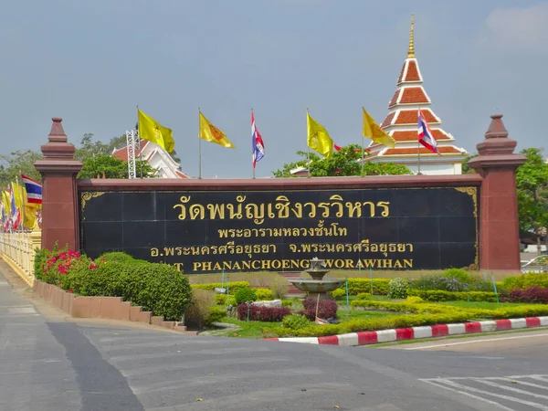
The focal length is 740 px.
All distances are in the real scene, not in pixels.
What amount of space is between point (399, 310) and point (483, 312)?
82.3 inches

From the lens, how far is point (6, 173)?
77000 millimetres

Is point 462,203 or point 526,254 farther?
point 526,254

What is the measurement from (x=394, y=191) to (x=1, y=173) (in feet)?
210

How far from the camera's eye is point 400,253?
22.7 meters

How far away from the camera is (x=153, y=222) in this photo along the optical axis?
22.1 meters

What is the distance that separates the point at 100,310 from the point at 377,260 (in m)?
10.3

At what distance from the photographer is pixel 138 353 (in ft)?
33.8

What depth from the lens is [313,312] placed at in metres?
15.7

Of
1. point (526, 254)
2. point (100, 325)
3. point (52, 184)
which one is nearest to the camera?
point (100, 325)

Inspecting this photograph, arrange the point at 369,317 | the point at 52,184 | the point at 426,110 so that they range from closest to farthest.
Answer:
the point at 369,317, the point at 52,184, the point at 426,110

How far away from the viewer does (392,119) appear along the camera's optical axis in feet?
176

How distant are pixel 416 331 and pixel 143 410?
903 cm

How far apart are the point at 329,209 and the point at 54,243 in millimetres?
8157

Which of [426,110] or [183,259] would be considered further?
[426,110]

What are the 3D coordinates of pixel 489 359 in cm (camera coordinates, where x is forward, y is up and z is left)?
(1141, -236, -330)

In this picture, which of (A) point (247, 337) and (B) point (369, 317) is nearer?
(A) point (247, 337)

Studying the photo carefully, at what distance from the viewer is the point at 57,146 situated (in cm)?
2161

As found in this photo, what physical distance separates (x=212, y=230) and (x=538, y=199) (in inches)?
1156

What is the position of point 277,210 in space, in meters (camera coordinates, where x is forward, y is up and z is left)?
(22.70, -0.15, -0.10)

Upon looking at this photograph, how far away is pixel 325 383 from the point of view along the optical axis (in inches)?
328

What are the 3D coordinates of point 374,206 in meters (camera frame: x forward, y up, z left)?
(22.72, -0.04, -3.08)

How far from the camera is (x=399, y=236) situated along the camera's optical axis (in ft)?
74.5
